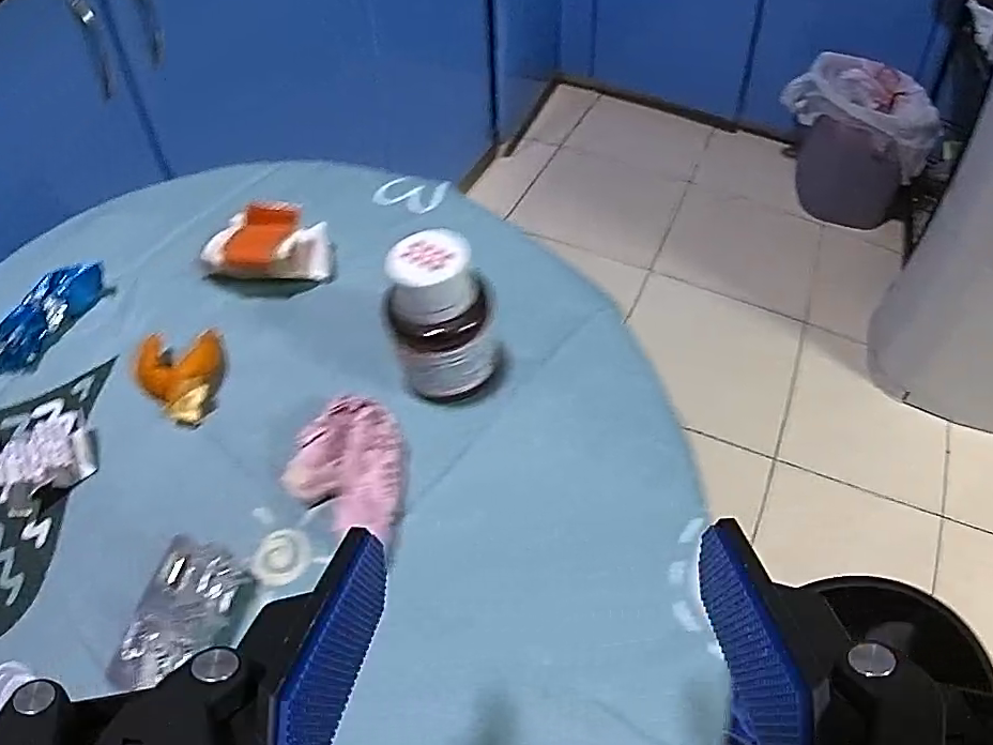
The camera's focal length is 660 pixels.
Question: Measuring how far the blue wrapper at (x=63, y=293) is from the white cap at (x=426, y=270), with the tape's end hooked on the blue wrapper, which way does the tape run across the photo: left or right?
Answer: Right

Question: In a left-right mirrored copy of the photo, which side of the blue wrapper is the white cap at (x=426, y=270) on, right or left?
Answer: Left

